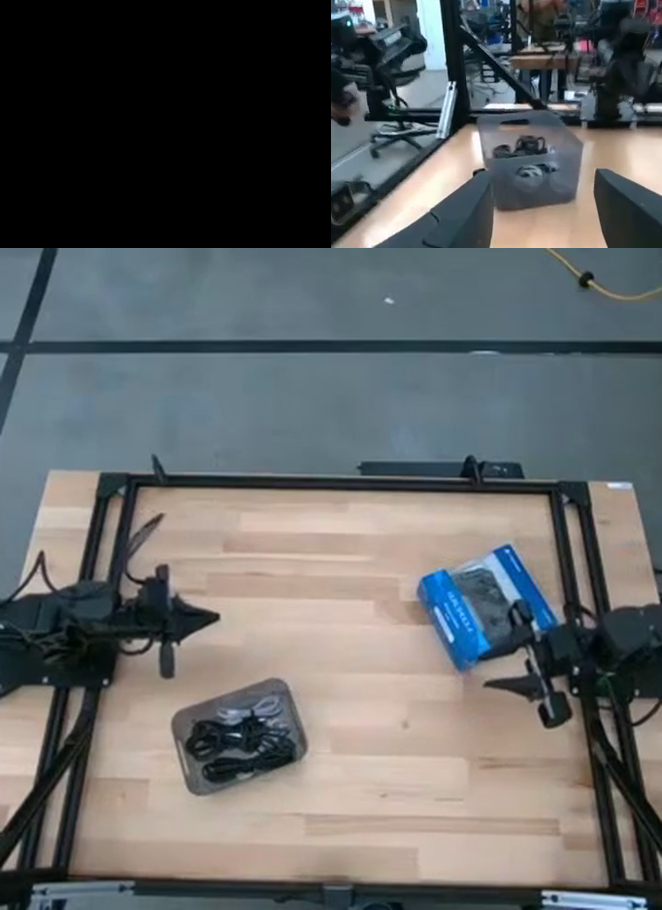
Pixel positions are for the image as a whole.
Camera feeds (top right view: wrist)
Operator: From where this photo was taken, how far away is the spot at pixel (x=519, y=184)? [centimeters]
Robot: 42.0
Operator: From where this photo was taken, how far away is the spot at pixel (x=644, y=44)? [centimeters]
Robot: 53.7
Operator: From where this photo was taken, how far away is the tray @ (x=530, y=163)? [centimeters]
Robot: 41.6
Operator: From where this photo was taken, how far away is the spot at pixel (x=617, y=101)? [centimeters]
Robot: 69.2
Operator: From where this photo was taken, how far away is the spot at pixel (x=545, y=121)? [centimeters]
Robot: 56.8
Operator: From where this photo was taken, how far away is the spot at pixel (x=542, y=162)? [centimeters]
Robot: 41.8
